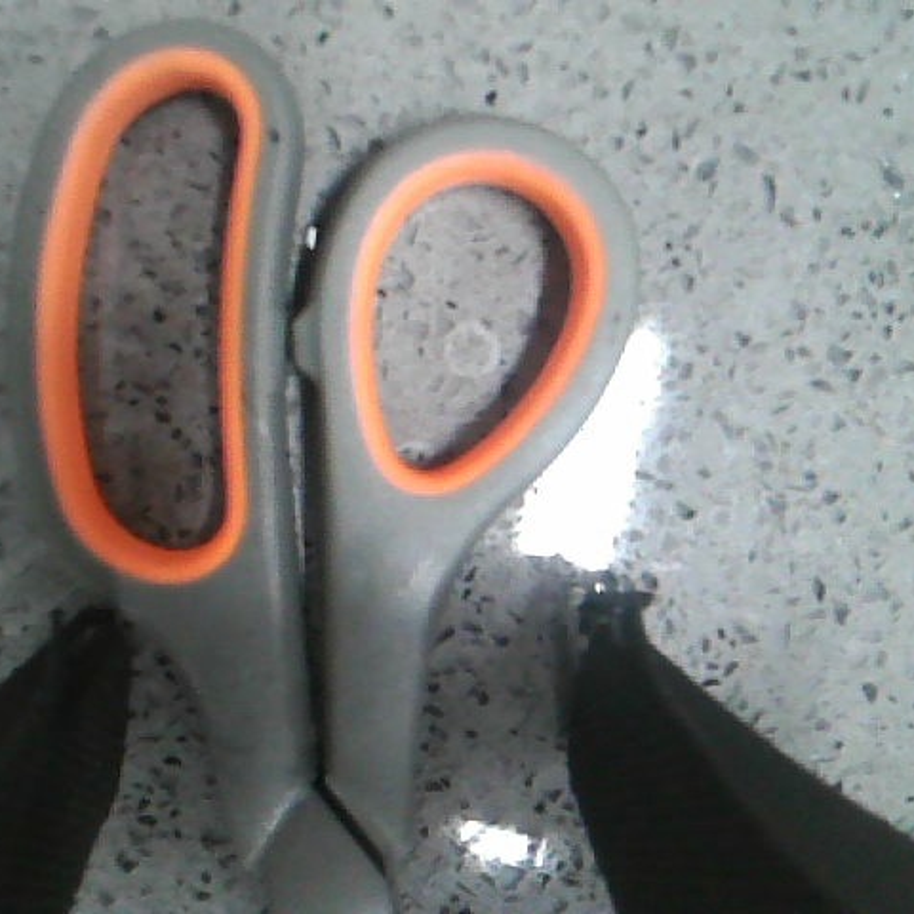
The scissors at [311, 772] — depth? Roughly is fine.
5in
